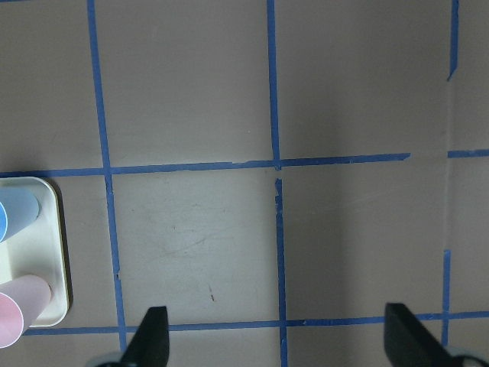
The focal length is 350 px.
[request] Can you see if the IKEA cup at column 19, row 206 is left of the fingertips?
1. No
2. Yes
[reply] 2
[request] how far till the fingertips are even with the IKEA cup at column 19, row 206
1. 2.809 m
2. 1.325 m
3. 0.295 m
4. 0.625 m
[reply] 3
